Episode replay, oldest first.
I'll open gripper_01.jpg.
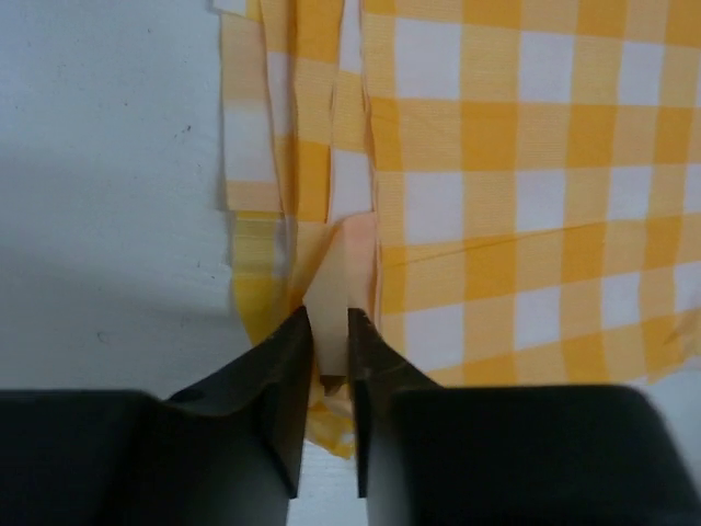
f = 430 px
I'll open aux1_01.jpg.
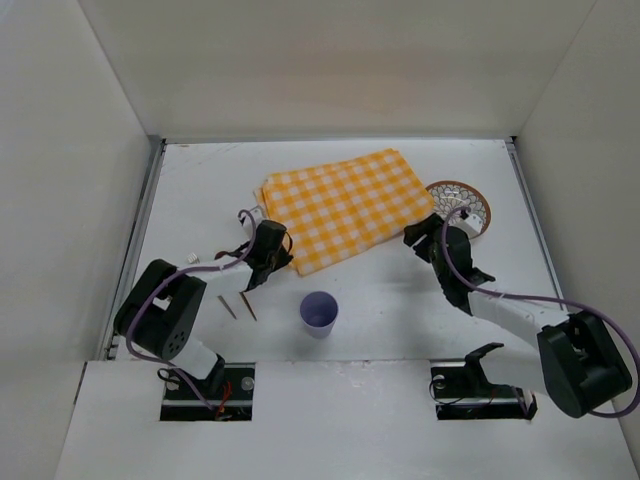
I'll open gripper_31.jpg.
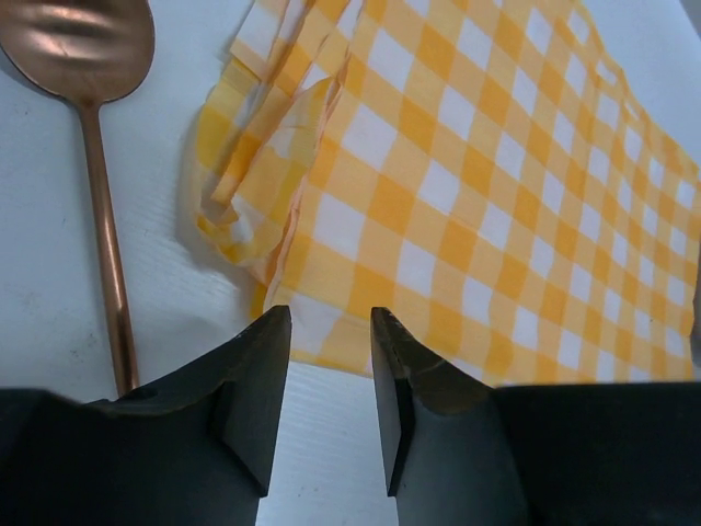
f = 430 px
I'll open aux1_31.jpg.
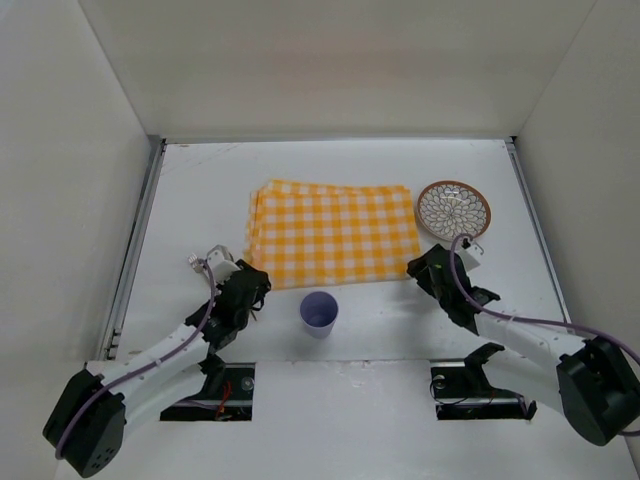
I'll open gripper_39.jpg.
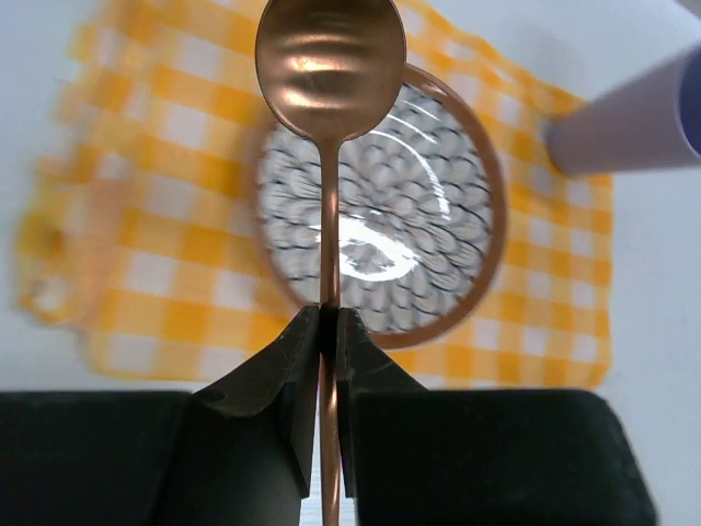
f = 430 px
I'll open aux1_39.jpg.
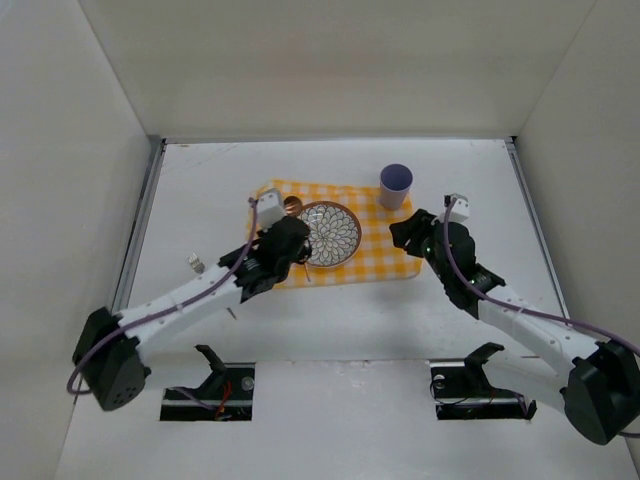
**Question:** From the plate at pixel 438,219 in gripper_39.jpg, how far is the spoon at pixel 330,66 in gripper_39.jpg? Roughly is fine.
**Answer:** Taking depth into account, the plate at pixel 438,219 in gripper_39.jpg and the spoon at pixel 330,66 in gripper_39.jpg are 8 inches apart.

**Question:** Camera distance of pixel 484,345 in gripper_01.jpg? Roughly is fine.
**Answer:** The z-distance from the camera to pixel 484,345 in gripper_01.jpg is 7 inches.

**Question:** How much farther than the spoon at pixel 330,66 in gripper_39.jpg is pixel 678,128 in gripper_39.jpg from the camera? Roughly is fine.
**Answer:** Behind the spoon at pixel 330,66 in gripper_39.jpg, at a greater camera distance, sits pixel 678,128 in gripper_39.jpg, by 6 inches.

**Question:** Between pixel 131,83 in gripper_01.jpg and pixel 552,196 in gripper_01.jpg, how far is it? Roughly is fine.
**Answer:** Straight-line distance, pixel 552,196 in gripper_01.jpg to pixel 131,83 in gripper_01.jpg: 6 inches.

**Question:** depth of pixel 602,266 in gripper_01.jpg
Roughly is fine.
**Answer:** Seen from the camera, pixel 602,266 in gripper_01.jpg lies at a depth of 8 inches.

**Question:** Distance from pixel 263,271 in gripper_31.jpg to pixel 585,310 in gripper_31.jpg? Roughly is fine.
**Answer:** As the crow flies, pixel 585,310 in gripper_31.jpg to pixel 263,271 in gripper_31.jpg is 10 inches.

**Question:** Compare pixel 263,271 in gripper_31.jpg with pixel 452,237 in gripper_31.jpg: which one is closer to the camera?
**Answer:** Between pixel 263,271 in gripper_31.jpg and pixel 452,237 in gripper_31.jpg, the one that comes first in depth is pixel 263,271 in gripper_31.jpg.

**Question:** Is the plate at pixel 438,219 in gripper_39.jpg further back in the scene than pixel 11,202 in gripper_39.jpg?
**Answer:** Yes.

